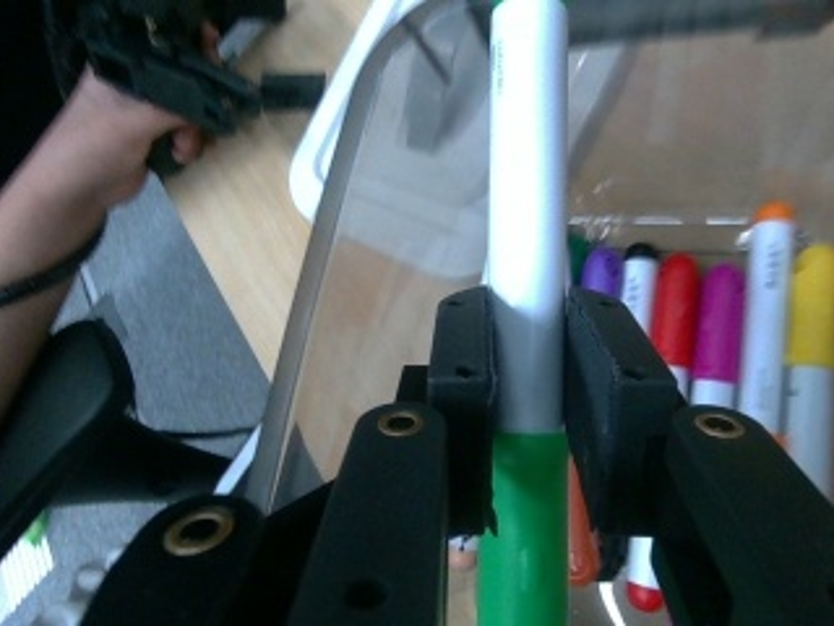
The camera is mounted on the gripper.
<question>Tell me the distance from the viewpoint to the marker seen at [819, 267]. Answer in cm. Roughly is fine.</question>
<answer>I'd say 21 cm.</answer>
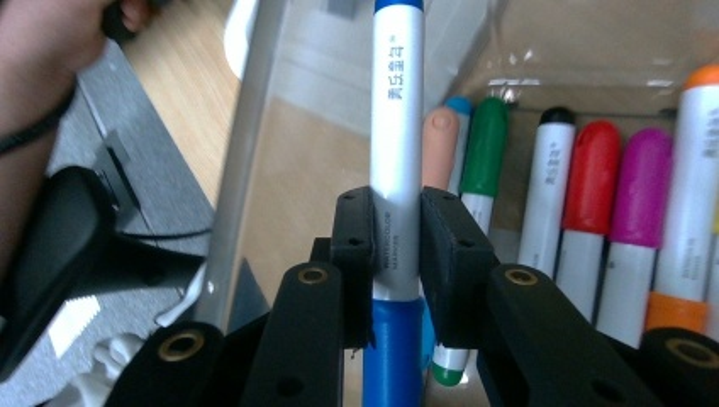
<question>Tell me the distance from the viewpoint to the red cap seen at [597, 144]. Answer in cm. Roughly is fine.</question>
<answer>I'd say 15 cm.</answer>
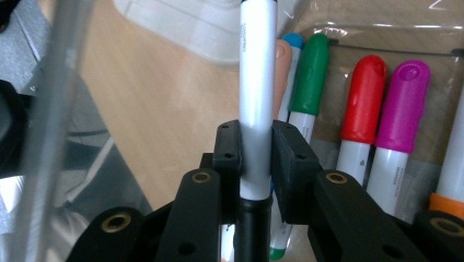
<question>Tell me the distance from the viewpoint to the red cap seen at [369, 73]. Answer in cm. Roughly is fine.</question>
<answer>I'd say 13 cm.</answer>
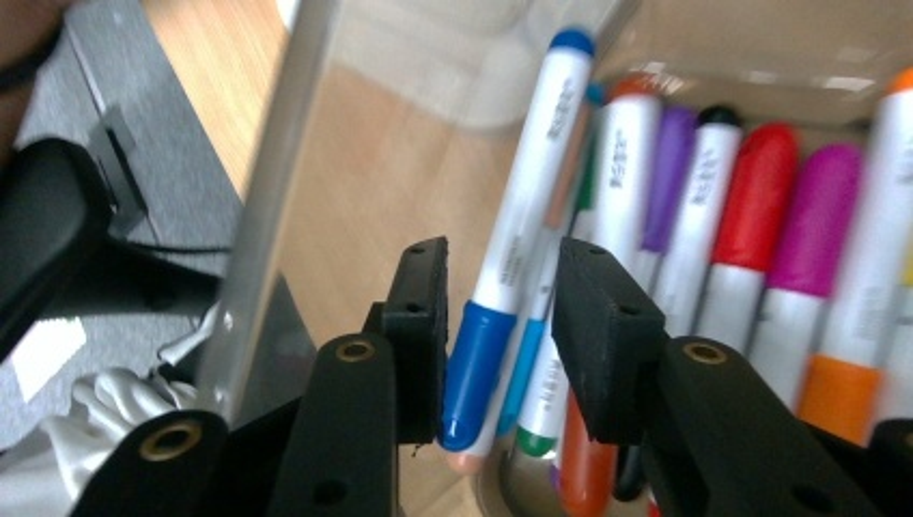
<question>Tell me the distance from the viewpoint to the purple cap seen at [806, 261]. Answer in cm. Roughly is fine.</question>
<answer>I'd say 14 cm.</answer>
